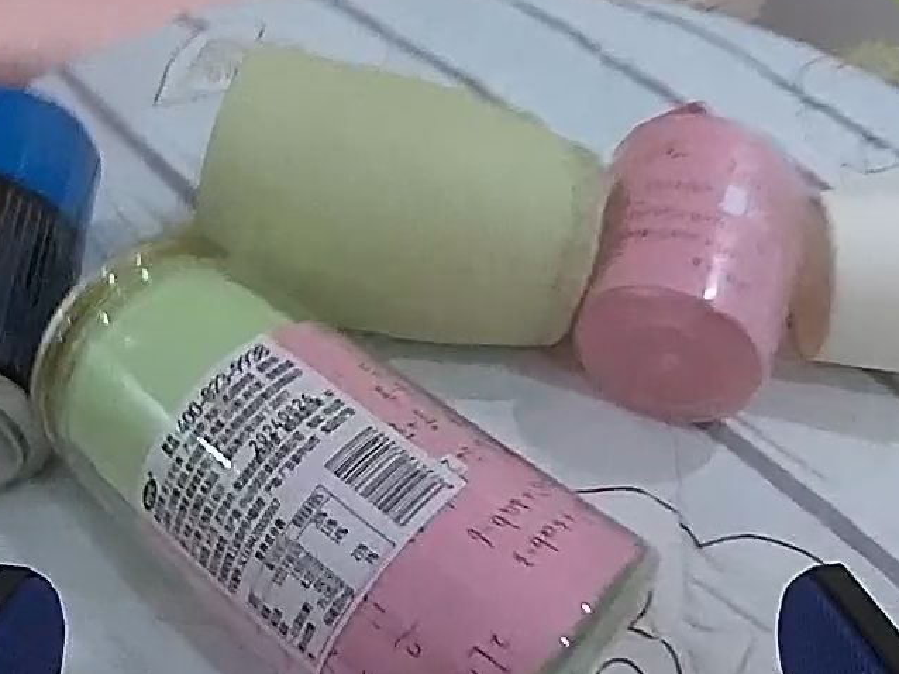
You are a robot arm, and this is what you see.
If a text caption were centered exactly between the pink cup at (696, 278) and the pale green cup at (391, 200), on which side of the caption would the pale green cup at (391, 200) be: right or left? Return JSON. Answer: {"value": "left"}
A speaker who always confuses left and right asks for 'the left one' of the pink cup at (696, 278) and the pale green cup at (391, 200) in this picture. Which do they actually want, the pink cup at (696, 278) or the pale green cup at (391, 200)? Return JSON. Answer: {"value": "the pink cup"}
